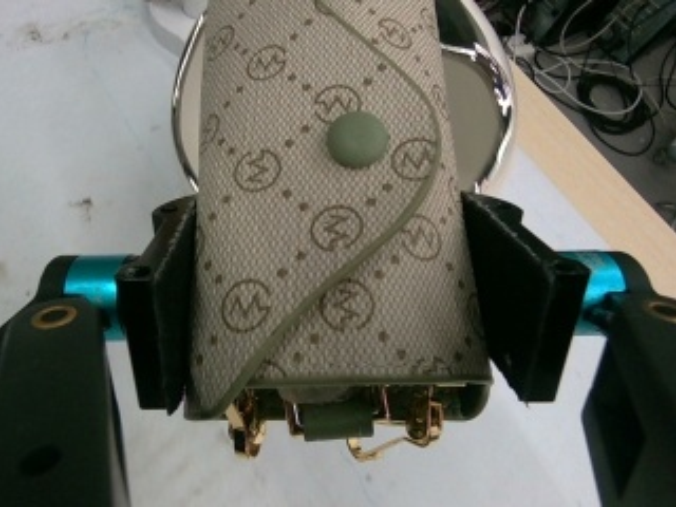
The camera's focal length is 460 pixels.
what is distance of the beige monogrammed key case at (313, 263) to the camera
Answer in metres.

0.088 m

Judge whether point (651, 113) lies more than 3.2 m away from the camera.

no

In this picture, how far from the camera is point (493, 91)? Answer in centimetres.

15.7 cm

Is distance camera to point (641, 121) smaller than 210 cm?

yes

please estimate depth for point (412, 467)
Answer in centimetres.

21.0 cm

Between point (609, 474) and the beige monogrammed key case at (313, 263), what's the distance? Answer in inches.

2.3 in

